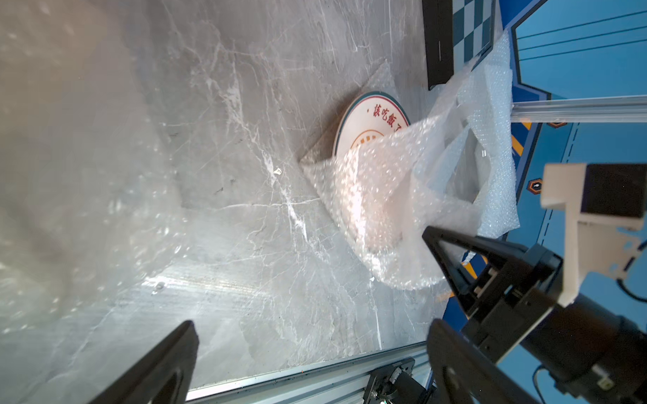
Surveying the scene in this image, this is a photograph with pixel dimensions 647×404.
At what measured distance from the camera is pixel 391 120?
29.6 cm

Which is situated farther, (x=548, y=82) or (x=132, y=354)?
(x=548, y=82)

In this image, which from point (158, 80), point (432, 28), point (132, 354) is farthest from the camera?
point (432, 28)

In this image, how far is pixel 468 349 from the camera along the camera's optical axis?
8.0 centimetres

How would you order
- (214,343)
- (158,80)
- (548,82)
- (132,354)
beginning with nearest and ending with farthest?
(158,80)
(132,354)
(214,343)
(548,82)

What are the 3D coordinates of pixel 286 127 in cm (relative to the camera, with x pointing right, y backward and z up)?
(-3.4, -21.3, 6.4)

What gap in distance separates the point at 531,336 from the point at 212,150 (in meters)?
0.272

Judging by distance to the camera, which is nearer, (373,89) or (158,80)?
(158,80)

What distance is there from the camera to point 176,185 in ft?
0.533

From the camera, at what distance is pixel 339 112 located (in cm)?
25.3

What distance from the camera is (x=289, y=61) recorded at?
0.201m

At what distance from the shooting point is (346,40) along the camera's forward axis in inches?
9.39

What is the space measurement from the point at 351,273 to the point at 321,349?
10.3cm

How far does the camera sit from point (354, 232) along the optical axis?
0.244 meters

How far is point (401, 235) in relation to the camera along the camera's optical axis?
257 millimetres

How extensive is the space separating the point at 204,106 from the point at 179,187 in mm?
57

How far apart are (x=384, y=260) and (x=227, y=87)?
221 mm

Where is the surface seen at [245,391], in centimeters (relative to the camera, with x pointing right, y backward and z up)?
(-8.3, -25.0, -18.8)

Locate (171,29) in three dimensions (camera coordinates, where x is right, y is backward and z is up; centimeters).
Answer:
(-9.4, -14.2, 10.0)

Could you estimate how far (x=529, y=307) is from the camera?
17.3 centimetres

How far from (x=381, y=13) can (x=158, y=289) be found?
0.331 metres

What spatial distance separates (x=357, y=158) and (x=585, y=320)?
0.635 feet

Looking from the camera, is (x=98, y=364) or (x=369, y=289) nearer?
(x=98, y=364)
